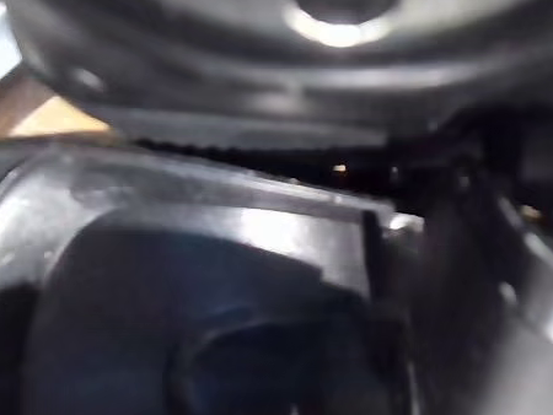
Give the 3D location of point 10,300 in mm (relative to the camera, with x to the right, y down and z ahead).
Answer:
(-70, 25, 109)

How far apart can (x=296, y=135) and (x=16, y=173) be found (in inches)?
2.98

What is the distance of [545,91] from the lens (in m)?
0.045

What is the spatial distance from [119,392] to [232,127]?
9.3 centimetres

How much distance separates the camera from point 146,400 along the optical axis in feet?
0.368

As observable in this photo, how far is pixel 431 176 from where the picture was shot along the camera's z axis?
0.199 ft

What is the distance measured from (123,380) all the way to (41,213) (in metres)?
0.052

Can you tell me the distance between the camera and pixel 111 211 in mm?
107

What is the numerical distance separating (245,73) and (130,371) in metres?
0.098

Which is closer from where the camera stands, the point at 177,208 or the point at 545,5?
the point at 545,5

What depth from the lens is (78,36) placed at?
53 mm

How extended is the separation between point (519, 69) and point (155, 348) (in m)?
0.112

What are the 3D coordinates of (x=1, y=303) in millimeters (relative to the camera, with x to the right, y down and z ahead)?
(-72, 26, 108)

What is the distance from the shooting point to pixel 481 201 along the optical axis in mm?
46

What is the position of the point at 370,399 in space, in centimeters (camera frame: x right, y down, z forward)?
(2.7, 5.6, 10.1)

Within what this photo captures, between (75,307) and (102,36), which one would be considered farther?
(75,307)

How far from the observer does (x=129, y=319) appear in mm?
113

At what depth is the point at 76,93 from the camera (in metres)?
0.059

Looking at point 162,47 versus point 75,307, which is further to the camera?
point 75,307

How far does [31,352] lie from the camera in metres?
0.115

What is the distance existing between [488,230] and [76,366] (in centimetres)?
11.8
